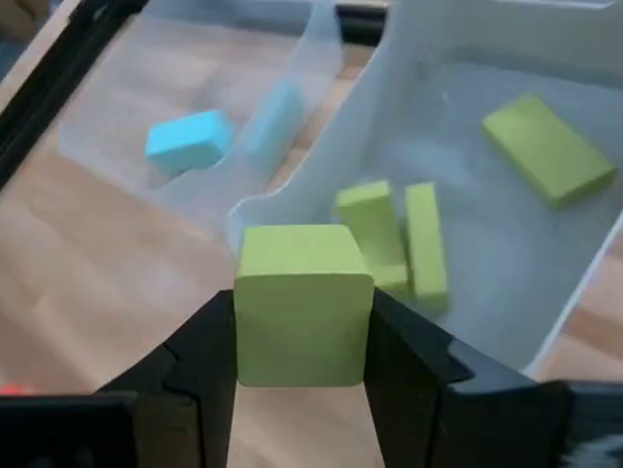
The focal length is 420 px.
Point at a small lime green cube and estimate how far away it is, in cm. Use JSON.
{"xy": [303, 279], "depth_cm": 9.0}
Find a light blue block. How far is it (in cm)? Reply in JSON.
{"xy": [190, 140], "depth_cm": 31.3}
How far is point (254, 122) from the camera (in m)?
0.280
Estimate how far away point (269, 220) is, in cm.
23.0
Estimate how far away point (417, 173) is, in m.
0.258
